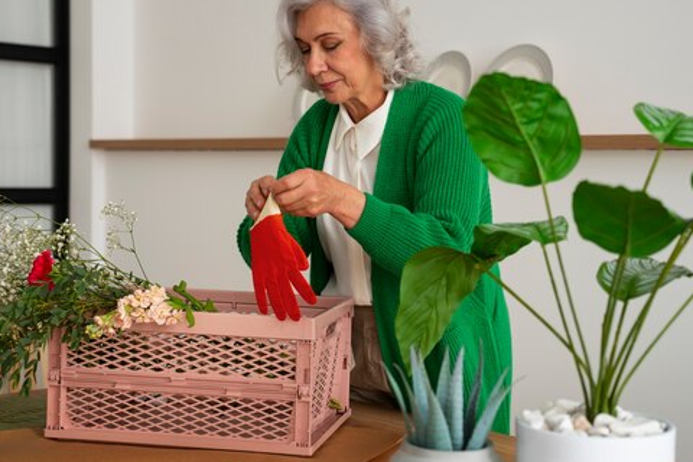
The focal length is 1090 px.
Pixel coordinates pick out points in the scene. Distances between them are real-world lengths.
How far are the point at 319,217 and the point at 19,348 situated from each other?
0.73 m

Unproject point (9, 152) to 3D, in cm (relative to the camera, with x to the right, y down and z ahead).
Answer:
(-152, -35, 489)

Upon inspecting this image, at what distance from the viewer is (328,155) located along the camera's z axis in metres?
2.20

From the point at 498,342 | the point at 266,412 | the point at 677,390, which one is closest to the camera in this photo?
the point at 266,412

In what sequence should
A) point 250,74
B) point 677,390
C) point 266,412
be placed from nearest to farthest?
point 266,412 < point 677,390 < point 250,74

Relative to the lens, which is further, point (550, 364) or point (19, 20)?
point (19, 20)

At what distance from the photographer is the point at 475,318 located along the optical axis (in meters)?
1.96

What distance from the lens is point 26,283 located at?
174 centimetres

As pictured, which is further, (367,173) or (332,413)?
(367,173)

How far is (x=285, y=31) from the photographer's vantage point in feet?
7.26

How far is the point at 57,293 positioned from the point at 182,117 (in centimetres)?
319

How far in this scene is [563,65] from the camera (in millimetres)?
3420

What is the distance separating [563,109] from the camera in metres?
1.08

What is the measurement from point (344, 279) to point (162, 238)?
2.81 meters

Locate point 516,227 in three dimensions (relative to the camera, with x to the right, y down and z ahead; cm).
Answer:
(19, 0, 120)

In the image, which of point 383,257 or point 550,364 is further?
point 550,364

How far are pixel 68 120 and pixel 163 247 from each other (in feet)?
2.65

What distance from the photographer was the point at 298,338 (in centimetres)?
160

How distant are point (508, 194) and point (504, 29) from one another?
1.75ft

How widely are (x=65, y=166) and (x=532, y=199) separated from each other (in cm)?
249

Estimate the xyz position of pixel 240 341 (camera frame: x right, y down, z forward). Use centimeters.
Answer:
(-16, 17, 165)

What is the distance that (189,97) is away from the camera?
474 cm

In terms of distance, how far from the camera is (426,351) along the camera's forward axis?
124cm
